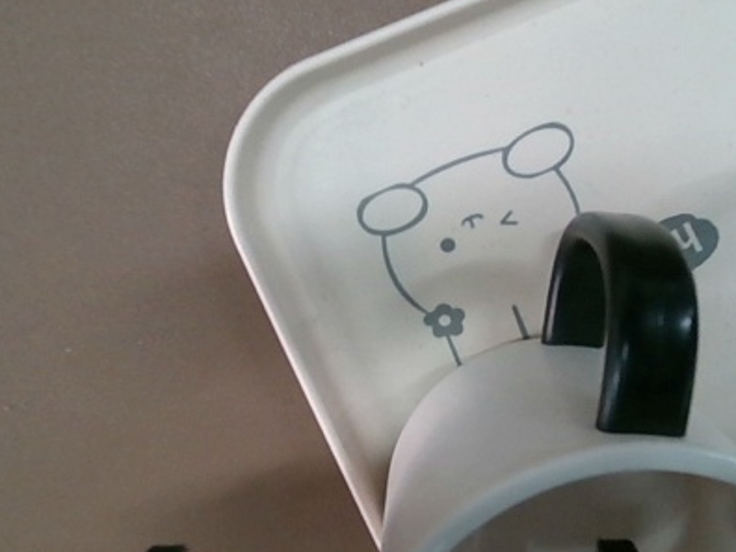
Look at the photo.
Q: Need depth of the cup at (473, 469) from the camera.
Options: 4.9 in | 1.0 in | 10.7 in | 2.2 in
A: 4.9 in
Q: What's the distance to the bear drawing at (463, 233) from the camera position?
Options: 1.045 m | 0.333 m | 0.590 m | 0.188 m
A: 0.188 m
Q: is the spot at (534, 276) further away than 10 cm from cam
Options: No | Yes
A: Yes
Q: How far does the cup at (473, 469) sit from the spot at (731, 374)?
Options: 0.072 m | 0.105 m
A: 0.105 m
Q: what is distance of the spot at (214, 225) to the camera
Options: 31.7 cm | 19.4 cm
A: 19.4 cm
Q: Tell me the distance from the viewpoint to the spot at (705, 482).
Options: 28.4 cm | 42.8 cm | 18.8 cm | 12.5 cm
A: 18.8 cm
